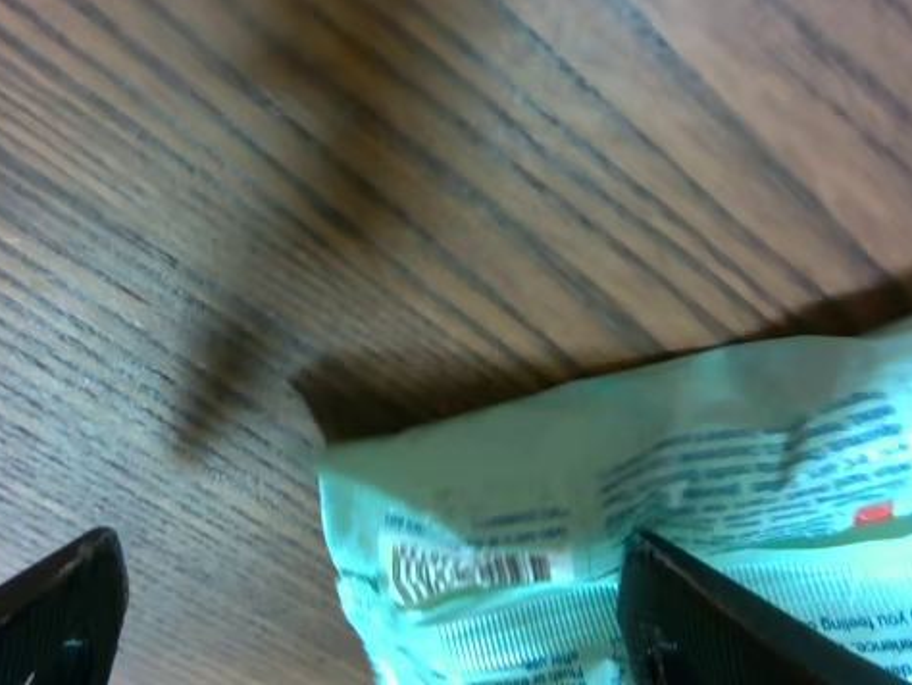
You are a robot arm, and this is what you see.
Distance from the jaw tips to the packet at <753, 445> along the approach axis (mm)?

7

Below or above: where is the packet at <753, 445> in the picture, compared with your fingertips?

above

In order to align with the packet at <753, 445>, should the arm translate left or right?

right

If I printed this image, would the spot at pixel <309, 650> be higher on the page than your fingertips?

no

